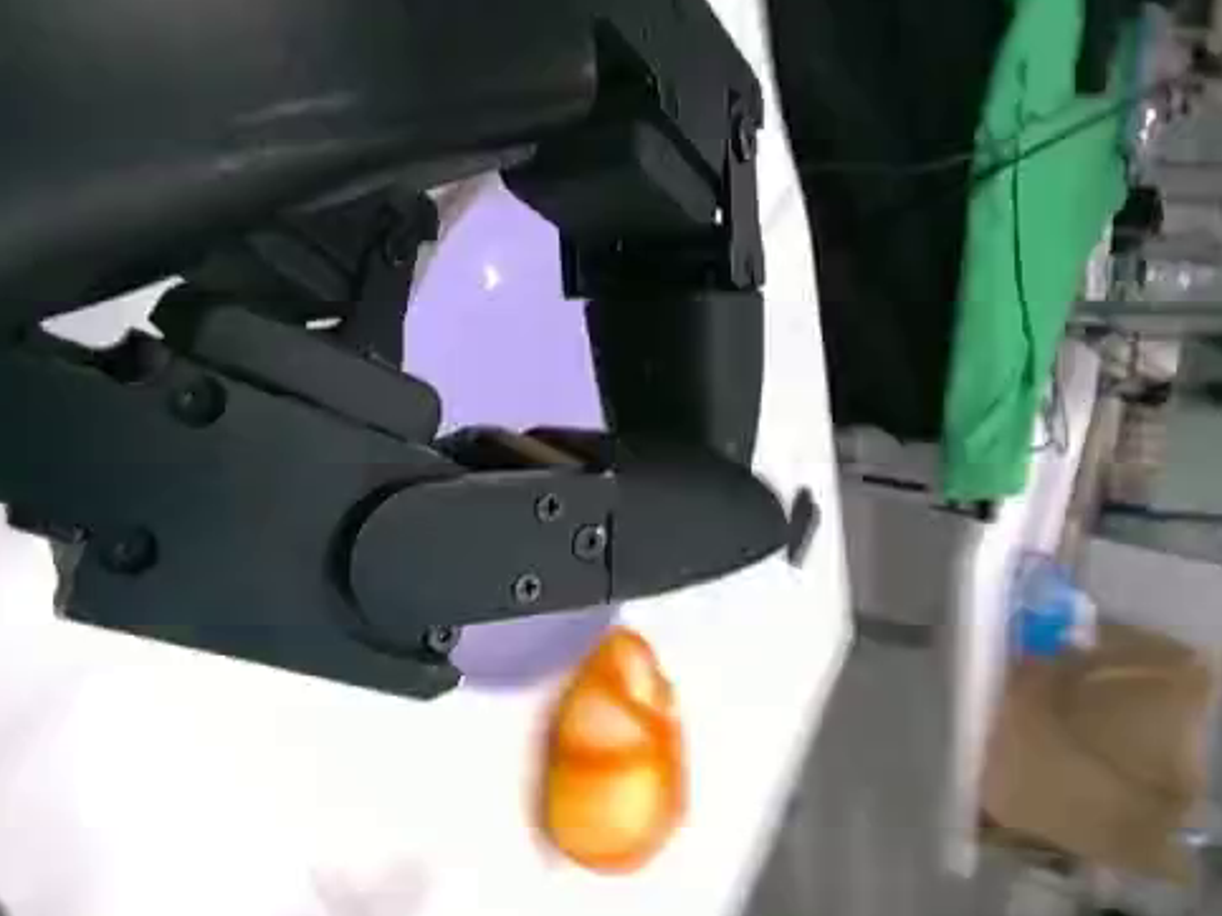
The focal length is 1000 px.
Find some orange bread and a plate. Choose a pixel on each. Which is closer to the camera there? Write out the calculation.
Orange bread: at (608, 750), depth ≈ 42.7 cm
Plate: at (502, 292), depth ≈ 36.9 cm
Compare the depths: 36.9 < 42.7
Answer: plate
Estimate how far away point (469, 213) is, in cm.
34.4
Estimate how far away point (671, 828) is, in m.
0.449
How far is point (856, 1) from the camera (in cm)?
70.9
